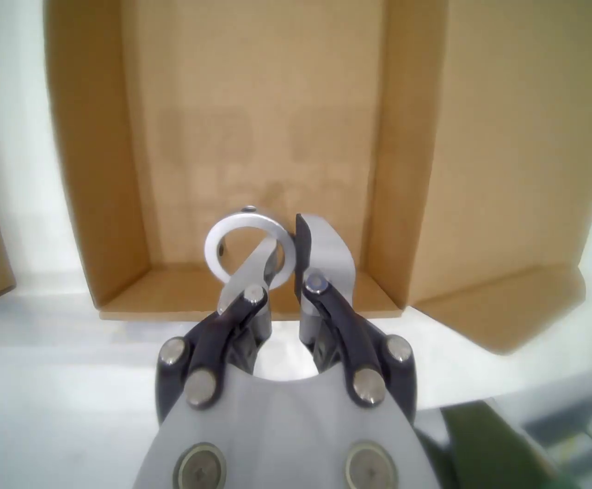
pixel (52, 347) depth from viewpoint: 223 mm
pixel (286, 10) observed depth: 154 mm
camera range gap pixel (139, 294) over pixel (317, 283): 77 mm
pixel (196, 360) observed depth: 64 mm
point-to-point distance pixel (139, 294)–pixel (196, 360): 131 mm
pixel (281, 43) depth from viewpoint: 160 mm
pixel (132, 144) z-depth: 173 mm
